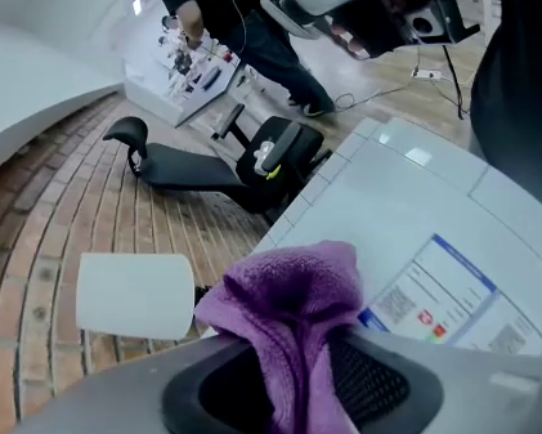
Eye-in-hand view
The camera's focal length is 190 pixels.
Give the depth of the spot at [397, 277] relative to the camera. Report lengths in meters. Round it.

about 0.09 m

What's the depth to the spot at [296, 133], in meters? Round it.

about 0.78 m

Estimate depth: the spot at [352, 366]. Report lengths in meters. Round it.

about 0.06 m

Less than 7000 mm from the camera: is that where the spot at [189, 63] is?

yes

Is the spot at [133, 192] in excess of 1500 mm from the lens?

no

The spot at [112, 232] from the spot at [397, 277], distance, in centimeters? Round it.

about 64 cm

